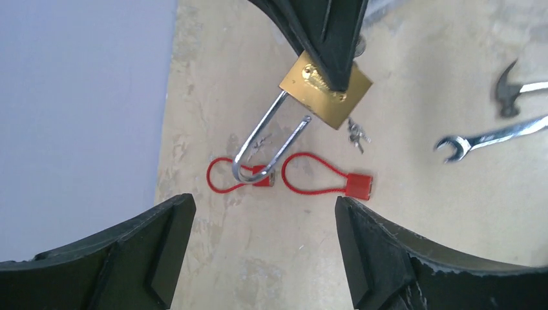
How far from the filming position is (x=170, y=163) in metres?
0.557

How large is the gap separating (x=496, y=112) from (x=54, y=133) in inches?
24.03

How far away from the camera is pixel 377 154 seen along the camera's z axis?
0.385 metres

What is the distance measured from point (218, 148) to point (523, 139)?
437 mm

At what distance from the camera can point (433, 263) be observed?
0.065m

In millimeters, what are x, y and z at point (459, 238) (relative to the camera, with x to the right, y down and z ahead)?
(217, 97, 329)

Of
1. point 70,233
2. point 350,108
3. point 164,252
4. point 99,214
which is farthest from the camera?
point 99,214

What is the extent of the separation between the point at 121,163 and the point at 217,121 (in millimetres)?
194

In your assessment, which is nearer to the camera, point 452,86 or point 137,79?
point 452,86

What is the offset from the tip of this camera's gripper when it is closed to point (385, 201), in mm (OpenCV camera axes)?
(151, 35, 222)

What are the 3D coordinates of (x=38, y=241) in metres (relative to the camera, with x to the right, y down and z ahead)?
(-0.349, 0.122, 0.399)

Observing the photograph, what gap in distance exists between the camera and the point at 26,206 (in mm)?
388

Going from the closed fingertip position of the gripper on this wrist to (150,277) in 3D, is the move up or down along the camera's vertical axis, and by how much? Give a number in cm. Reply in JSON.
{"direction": "down", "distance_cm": 1.9}

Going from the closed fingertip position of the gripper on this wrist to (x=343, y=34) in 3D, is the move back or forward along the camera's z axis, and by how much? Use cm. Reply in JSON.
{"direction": "forward", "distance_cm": 3.8}

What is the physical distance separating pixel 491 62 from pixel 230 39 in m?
0.423

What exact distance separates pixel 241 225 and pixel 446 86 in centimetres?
36.3

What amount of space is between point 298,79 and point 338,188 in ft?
0.771

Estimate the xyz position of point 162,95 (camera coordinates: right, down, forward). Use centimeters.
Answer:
(-24.9, -13.2, 59.5)

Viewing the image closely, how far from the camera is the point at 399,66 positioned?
390mm

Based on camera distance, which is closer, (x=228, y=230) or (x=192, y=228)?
(x=228, y=230)

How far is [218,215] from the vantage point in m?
0.487

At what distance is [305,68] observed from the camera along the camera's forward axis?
0.656 feet

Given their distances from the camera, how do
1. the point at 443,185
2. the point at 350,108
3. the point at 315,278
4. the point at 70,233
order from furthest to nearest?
the point at 70,233
the point at 315,278
the point at 443,185
the point at 350,108

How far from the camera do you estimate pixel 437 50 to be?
0.370 m

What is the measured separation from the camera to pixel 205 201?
0.504 metres

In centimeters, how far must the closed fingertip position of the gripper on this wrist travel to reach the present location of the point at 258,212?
31.3

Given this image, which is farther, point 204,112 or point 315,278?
point 204,112
